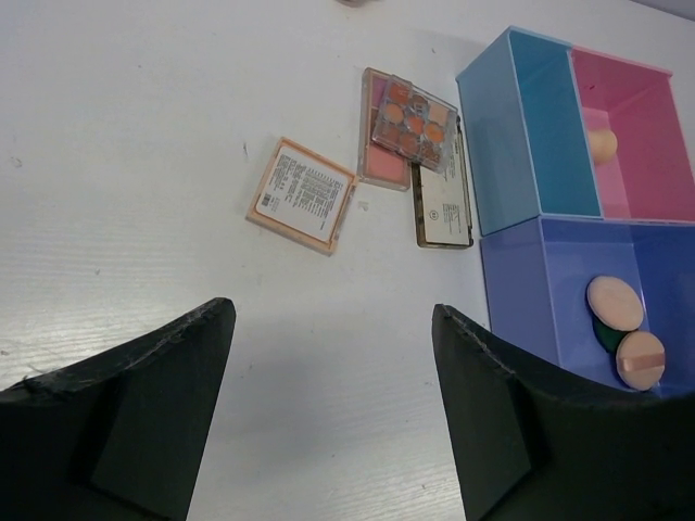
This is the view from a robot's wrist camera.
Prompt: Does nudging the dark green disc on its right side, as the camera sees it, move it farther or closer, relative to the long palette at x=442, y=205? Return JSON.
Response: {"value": "closer"}

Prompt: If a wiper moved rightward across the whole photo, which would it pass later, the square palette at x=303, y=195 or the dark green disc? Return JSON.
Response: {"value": "the dark green disc"}

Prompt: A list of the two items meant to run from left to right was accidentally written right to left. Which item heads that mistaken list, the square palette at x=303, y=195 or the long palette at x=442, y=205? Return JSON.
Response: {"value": "the long palette"}

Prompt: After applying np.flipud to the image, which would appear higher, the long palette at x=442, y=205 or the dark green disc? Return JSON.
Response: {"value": "the dark green disc"}

